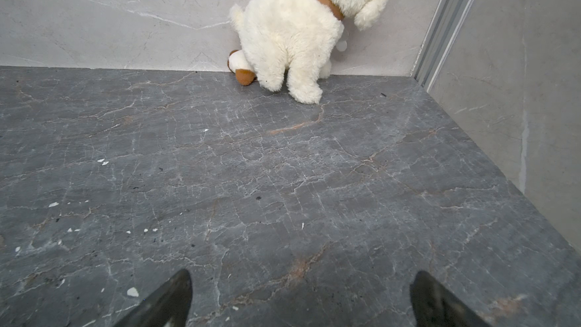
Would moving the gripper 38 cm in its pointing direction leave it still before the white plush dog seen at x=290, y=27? No
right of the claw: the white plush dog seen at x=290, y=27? No
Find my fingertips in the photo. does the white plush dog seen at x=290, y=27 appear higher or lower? Higher
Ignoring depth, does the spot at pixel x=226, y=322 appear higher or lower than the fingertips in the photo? Lower
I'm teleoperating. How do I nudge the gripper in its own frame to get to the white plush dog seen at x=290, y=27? Left 2.4 cm, then up 9.5 cm, then forward 26.6 cm
